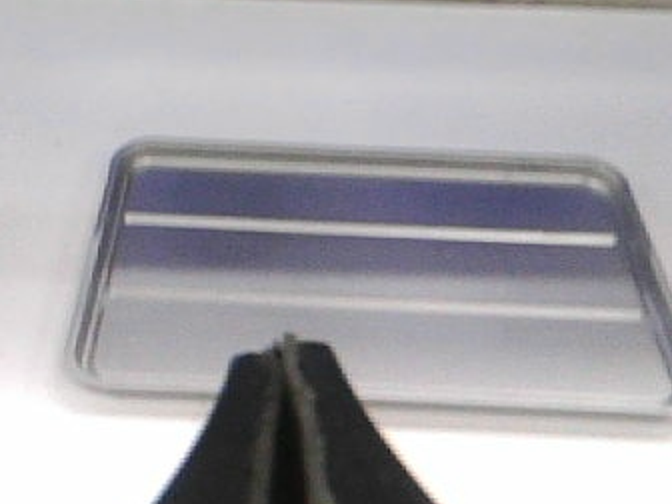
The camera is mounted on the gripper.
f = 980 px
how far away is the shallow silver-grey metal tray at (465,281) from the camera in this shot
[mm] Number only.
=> 409
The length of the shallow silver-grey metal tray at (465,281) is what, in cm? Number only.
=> 23.4
